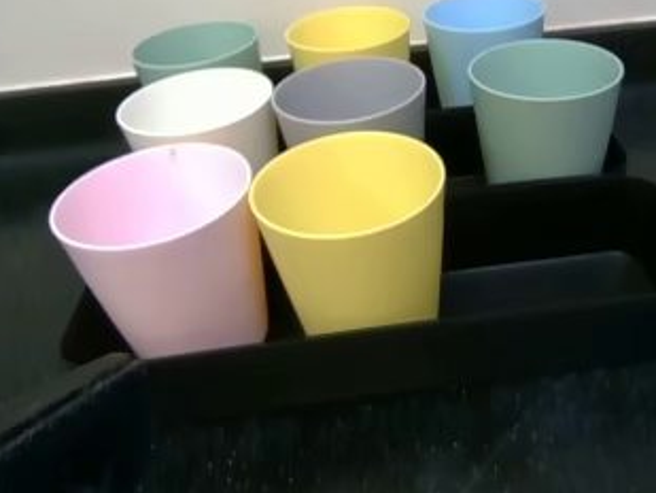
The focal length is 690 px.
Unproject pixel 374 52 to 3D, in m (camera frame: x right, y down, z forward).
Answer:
(0.028, -0.112, 0.391)

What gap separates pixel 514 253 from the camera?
34.0 centimetres

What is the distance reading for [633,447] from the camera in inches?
9.90

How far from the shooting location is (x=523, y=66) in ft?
1.18

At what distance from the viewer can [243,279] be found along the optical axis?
282 millimetres

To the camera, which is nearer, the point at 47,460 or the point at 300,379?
the point at 47,460

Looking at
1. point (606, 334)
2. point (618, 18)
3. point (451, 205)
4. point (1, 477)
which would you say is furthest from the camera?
point (618, 18)

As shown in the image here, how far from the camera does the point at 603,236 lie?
331 mm

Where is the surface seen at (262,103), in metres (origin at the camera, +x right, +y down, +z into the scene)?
(-0.031, -0.071, 0.344)

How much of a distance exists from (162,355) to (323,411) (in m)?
0.07

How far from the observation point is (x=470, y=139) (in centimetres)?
39.8

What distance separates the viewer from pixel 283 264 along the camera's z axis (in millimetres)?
268

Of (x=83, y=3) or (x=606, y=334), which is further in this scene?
(x=83, y=3)

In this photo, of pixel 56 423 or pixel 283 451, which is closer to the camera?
pixel 56 423

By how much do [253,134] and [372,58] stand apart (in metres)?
0.08

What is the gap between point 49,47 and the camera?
496 mm

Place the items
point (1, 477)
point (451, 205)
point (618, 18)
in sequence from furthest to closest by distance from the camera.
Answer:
point (618, 18) > point (451, 205) > point (1, 477)

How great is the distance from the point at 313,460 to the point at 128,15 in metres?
0.34

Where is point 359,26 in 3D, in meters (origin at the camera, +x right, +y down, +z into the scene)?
(0.021, -0.143, 0.442)

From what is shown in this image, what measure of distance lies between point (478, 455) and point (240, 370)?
0.10m

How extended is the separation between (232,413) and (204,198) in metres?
0.09

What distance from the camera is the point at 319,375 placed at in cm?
28.0

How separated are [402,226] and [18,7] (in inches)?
14.23
